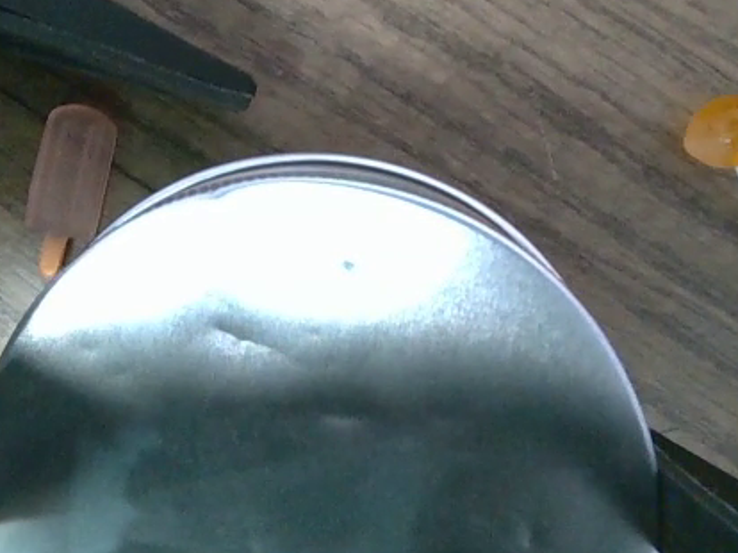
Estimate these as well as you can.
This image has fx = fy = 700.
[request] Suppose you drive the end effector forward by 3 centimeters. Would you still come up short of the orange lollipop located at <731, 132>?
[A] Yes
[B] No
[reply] A
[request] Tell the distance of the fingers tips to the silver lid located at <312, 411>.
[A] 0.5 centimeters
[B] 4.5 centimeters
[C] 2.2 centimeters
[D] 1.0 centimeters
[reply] C
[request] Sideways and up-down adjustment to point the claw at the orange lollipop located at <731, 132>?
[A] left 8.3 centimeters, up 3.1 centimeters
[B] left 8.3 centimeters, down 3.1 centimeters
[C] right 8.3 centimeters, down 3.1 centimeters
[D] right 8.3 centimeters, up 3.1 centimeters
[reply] D
